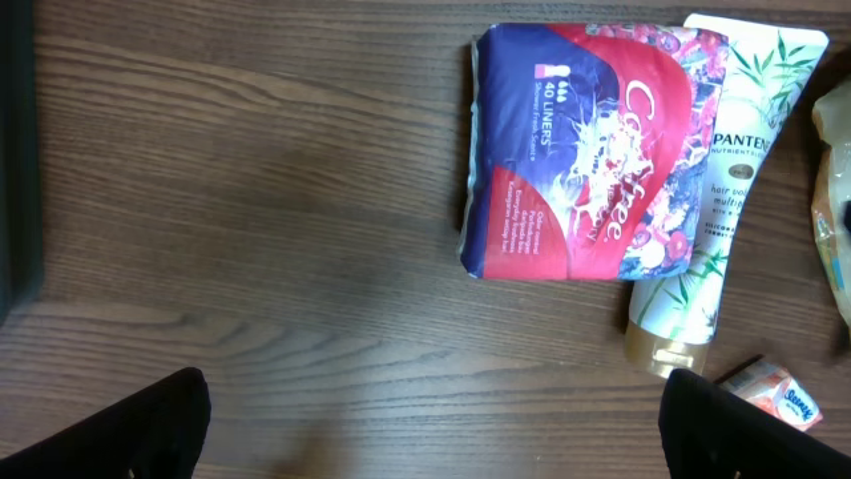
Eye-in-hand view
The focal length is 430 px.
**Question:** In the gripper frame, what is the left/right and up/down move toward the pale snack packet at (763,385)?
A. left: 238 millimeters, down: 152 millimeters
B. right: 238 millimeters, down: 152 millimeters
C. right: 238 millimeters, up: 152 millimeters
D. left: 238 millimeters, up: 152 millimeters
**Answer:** B

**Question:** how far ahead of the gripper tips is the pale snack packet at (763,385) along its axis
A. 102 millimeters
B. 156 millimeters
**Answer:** B

